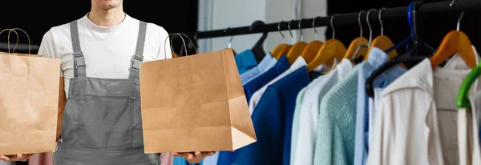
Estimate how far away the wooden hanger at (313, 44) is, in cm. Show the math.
Edge pixels: (317, 17), (304, 59)
Real span ≈ 37.9 cm
Apparent span = √((317 - 304)² + (59 - 17)²) = 44 px
Focal length ≈ 650 px
Distance = focal length · real span / apparent span = 650 · 37.9 / 44 = 559.9 cm
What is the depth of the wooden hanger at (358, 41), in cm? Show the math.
Edge pixels: (364, 11), (348, 59)
Real span ≈ 40.5 cm
Apparent span = √((364 - 348)² + (59 - 11)²) = 51 px
Distance = focal length · real span / apparent span = 650 · 40.5 / 51 = 516.2 cm
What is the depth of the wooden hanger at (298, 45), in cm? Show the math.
Edge pixels: (302, 20), (288, 60)
Real span ≈ 37.8 cm
Apparent span = √((302 - 288)² + (60 - 20)²) = 42 px
Distance = focal length · real span / apparent span = 650 · 37.8 / 42 = 585.0 cm
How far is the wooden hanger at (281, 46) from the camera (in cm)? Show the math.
Edge pixels: (284, 21), (275, 57)
Real span ≈ 33.6 cm
Apparent span = √((284 - 275)² + (57 - 21)²) = 37 px
Distance = focal length · real span / apparent span = 650 · 33.6 / 37 = 590.3 cm
